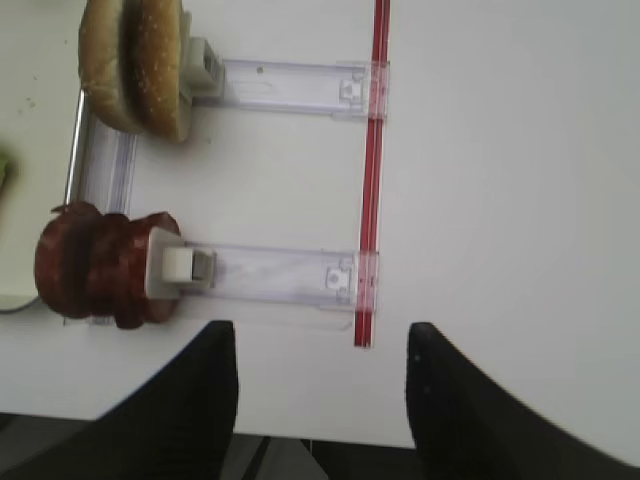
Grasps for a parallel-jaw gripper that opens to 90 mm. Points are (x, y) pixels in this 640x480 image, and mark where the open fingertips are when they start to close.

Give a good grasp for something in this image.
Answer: [[112, 349], [146, 195]]

